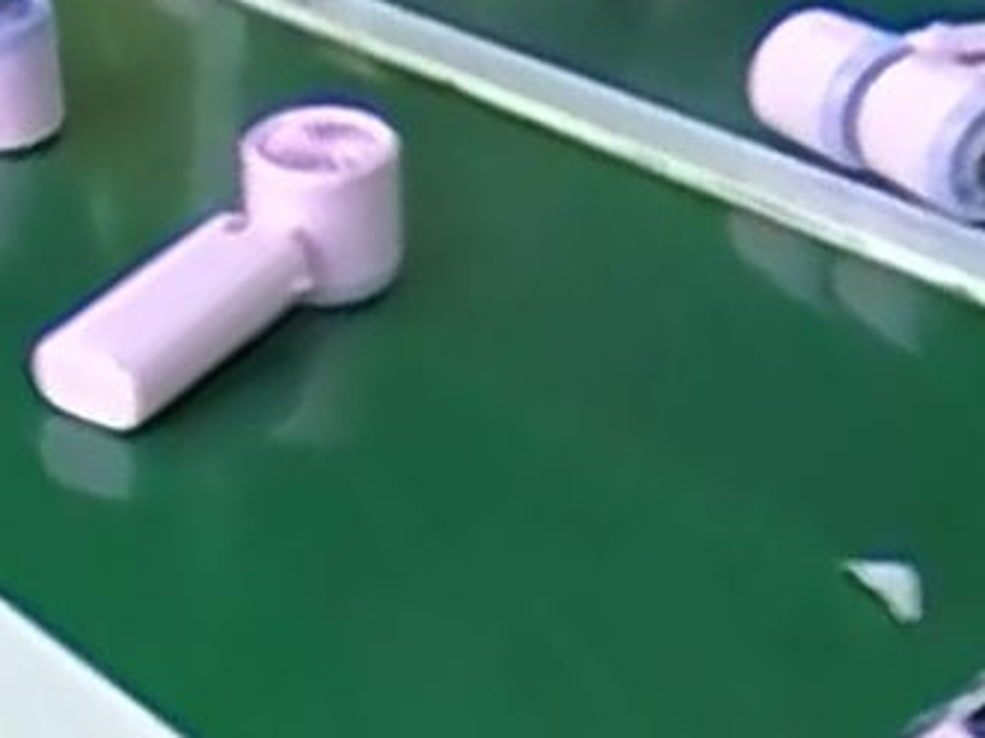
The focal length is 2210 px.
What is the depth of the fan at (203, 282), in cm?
76.9
